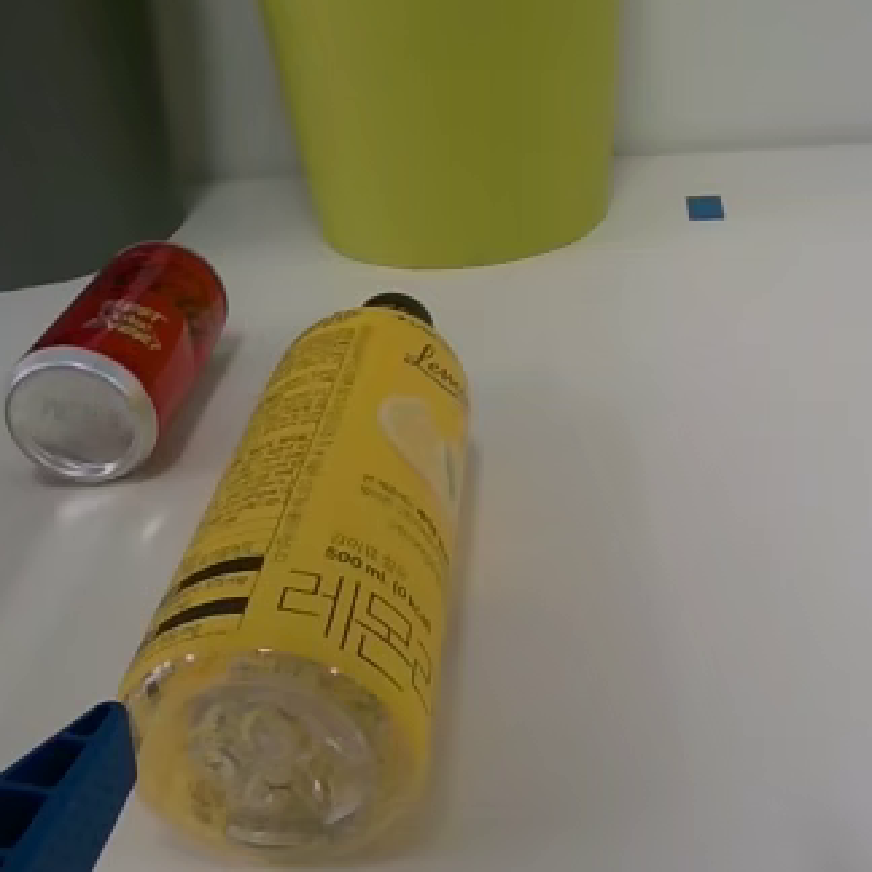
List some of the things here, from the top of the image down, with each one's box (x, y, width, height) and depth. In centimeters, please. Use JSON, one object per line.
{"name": "red soda can", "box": [5, 242, 221, 242], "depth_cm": 35.3}
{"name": "yellow plastic bottle", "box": [121, 296, 347, 565], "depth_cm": 20.5}

